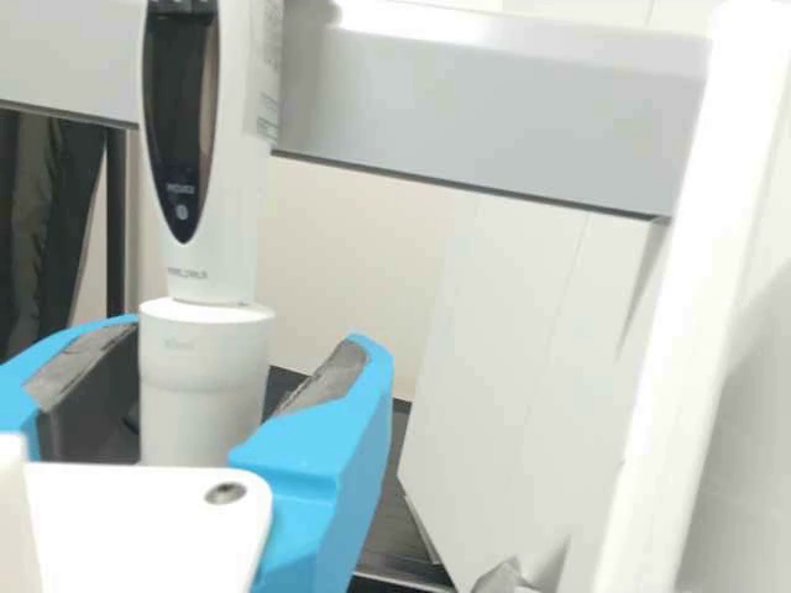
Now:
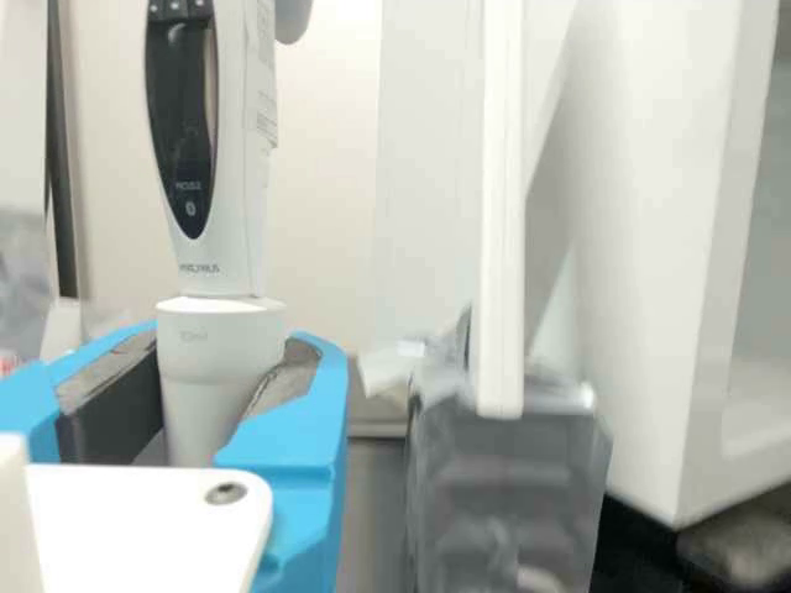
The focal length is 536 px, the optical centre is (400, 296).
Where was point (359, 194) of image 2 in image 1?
[433, 199]
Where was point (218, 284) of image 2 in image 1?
moved
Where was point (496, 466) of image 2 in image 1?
out of view
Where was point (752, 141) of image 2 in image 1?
out of view
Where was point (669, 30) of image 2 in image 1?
out of view
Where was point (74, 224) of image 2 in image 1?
[131, 185]
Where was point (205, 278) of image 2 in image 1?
moved
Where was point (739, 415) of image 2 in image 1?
out of view
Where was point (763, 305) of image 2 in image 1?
out of view
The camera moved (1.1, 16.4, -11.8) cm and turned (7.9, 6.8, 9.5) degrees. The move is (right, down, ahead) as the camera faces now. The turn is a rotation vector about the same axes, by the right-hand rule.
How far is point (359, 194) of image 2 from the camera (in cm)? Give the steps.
Match in image 1: (433, 199)
Lens distortion: small
Without the rotation = (433, 199) rotated by (-7.9, -6.8, -9.5) degrees = (359, 275)
Parallax in y = 275 − 194 = 81 px
Pixels from centre = 275 − 296 = -21 px
Depth = (focal length × move down − pixels from centre × move ahead) / parallax = (536 × 16.4 − (-21) × (-11.8)) / 81 = (8790.4 − 247.8) / 81 = 8542.6 / 81 = 105.5 cm
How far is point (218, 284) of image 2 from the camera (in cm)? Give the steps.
Match in image 1: it moved, so can't triangulate
Depth by eye ≈ 10.9 cm
